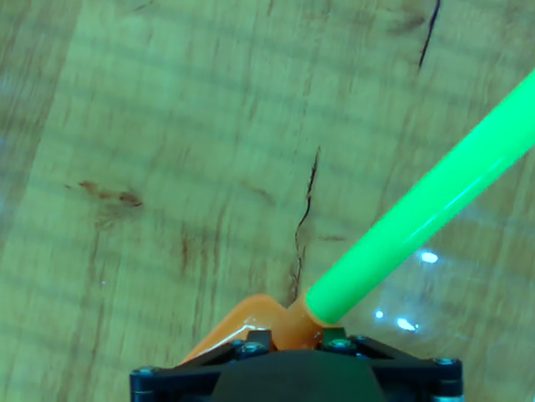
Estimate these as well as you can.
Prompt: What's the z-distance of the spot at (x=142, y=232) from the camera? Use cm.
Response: 41.0

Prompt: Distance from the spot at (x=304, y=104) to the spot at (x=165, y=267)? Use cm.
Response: 17.1

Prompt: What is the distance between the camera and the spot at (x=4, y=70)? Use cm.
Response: 41.9

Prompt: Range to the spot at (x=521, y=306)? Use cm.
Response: 38.7

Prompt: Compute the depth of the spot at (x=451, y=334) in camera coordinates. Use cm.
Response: 39.1

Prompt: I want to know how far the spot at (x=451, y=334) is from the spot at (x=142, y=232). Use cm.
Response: 25.8

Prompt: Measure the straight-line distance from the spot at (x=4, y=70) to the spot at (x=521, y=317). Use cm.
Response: 45.5

